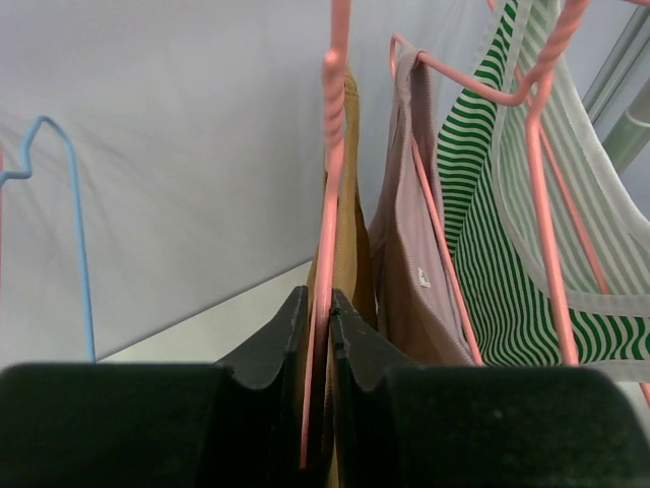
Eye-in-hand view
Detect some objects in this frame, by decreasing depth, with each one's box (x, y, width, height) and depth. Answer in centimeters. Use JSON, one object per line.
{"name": "green striped garment", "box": [437, 0, 213, 380], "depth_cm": 35.0}
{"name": "white pipe", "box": [603, 79, 47, 95], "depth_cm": 24.4}
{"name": "mauve garment", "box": [369, 45, 104, 320], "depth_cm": 21.6}

